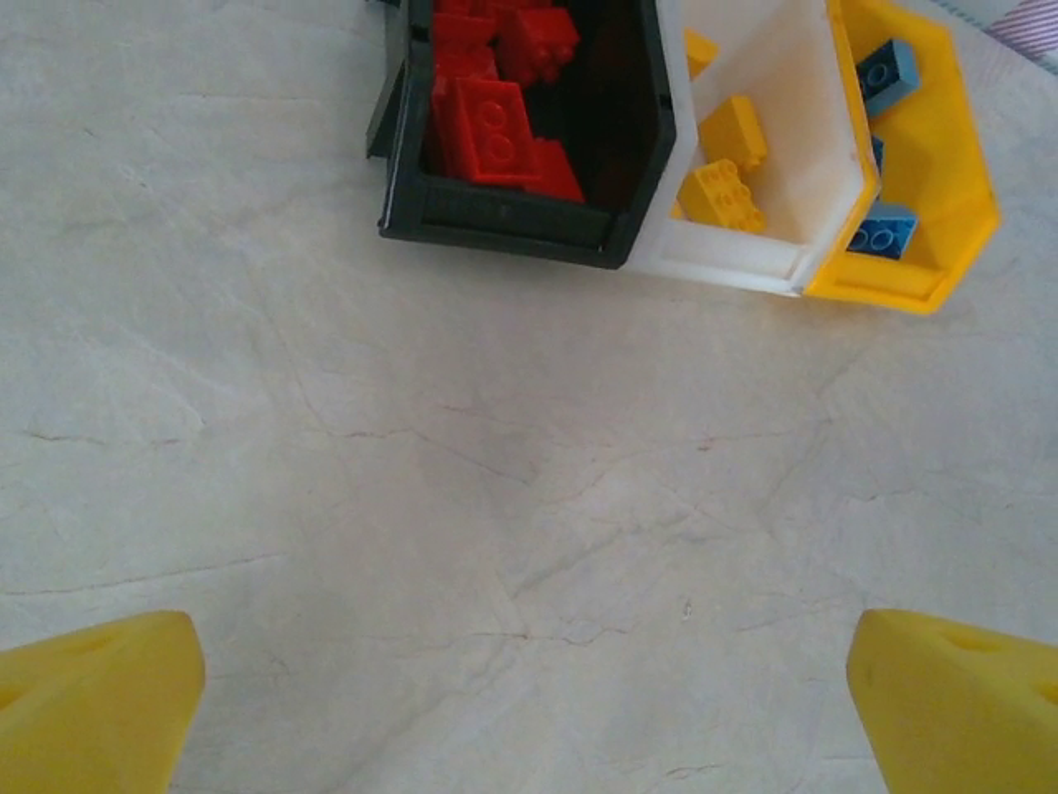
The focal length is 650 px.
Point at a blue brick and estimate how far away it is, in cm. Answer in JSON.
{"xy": [886, 75], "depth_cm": 41.1}
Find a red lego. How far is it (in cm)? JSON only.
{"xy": [538, 37], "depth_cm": 32.6}
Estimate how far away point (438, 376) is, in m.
0.29
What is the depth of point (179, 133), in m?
0.27
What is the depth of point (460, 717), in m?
0.26
